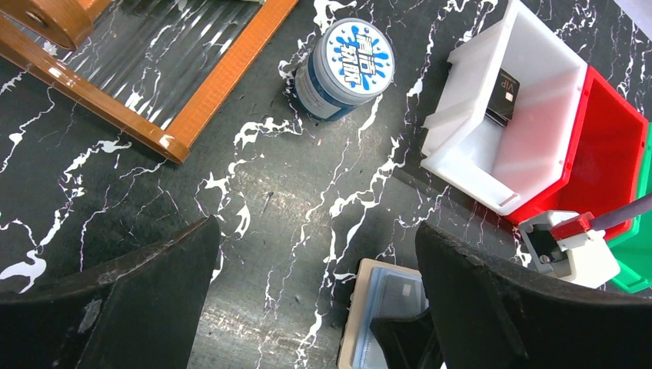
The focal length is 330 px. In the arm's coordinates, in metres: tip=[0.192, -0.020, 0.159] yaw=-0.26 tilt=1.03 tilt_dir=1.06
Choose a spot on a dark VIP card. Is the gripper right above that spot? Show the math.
Dark VIP card: at (506, 88)
Spot straight below the gripper: (251, 225)
Error right in the image ≈ 0.291 m
Error up in the image ≈ 0.160 m
Image right, in the arm's axes = (cos(yaw), sin(yaw)) = (cos(-0.26), sin(-0.26)) = (0.966, -0.257)
Image up, in the arm's axes = (-sin(yaw), cos(yaw)) = (0.257, 0.966)
Move = error right × image right + error up × image up = 0.291 × (0.966, -0.257) + 0.160 × (0.257, 0.966) = (0.322, 0.080) m
Goal = tip + move = (0.192, -0.020) + (0.322, 0.080) = (0.514, 0.060) m
Distance to move = √(0.322² + 0.080²) = 0.332 m
Lined up (within 0.02 m)? 0.332 ≥ 0.02, so no
